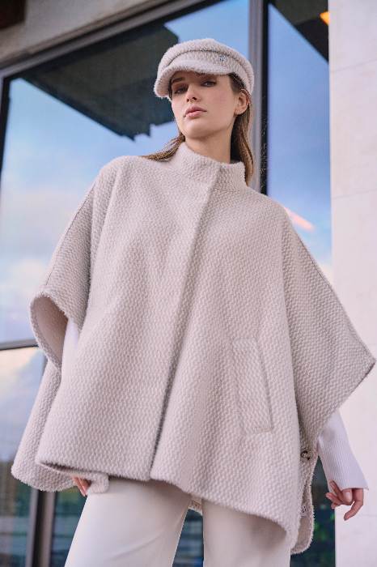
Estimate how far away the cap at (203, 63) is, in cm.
163.0
